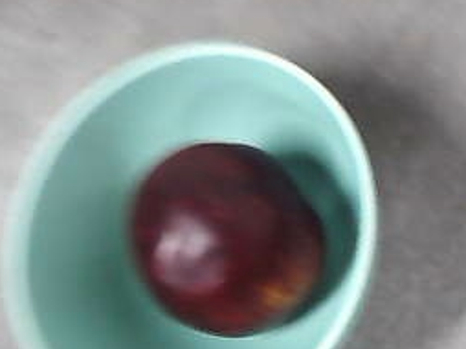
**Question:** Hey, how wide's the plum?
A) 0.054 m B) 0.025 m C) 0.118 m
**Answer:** A

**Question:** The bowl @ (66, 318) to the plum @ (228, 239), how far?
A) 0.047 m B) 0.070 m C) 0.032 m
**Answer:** B

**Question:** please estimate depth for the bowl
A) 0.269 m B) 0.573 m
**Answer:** A

